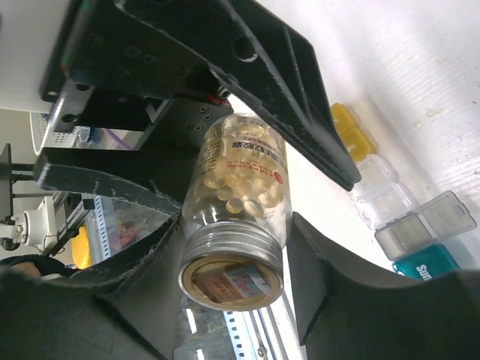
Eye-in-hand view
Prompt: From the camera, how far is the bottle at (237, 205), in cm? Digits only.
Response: 11.5

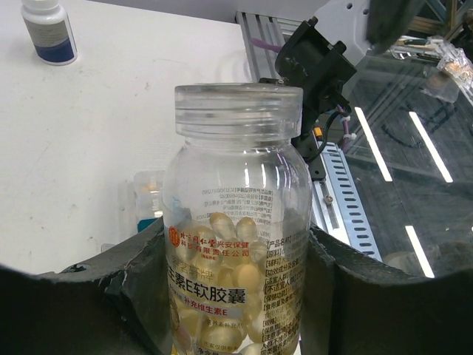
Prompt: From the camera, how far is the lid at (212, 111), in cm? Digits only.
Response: 7.8

